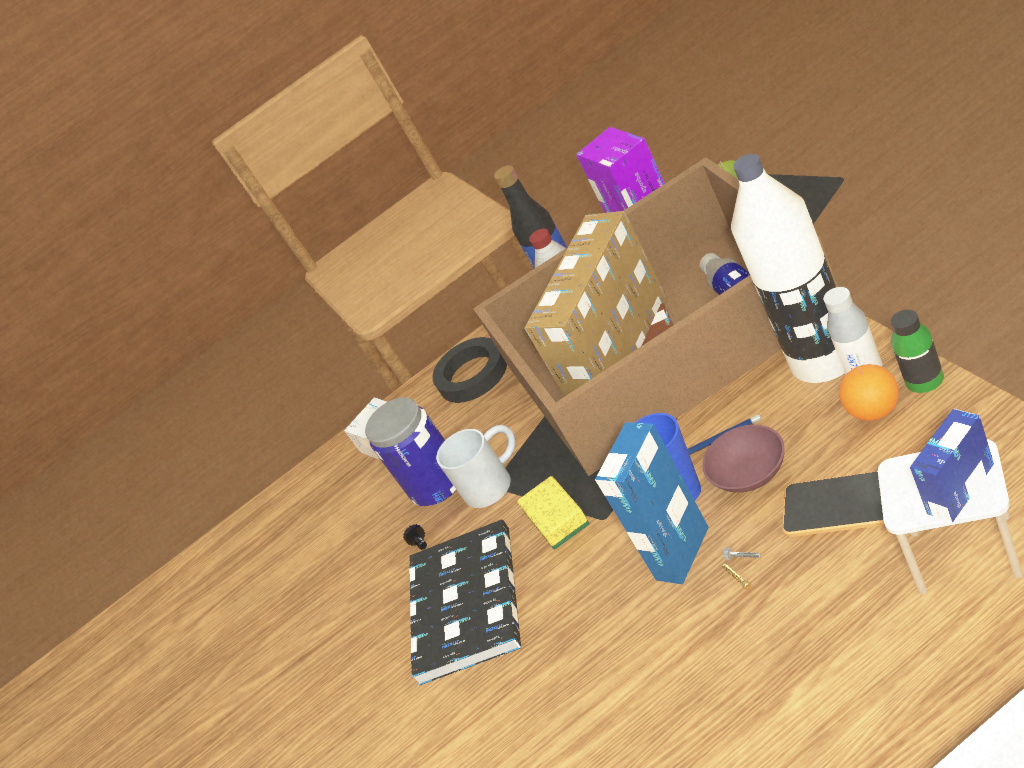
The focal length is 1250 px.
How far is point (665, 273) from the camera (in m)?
1.837
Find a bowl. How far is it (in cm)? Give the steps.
Location: (744, 458)
Edges: (703, 459), (783, 459)
Apparent size = 783 - 703 = 80 px
Physical size ≈ 9.5 cm
Depth = focal length * physical size / apparent size = 1250 * 9.5 / 80 = 148.4 cm
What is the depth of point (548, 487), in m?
1.579
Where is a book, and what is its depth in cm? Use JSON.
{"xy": [462, 603], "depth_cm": 151.7}
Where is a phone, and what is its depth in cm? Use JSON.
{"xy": [832, 505], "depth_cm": 138.7}
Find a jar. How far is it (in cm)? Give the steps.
Location: (410, 450)
Edges: (380, 406), (448, 496)
Apparent size = sqrt((448 - 380)^2 + (496 - 406)^2) = 113 px
Physical size ≈ 15.3 cm
Depth = focal length * physical size / apparent size = 1250 * 15.3 / 113 = 169.2 cm
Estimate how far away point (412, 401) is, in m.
1.653
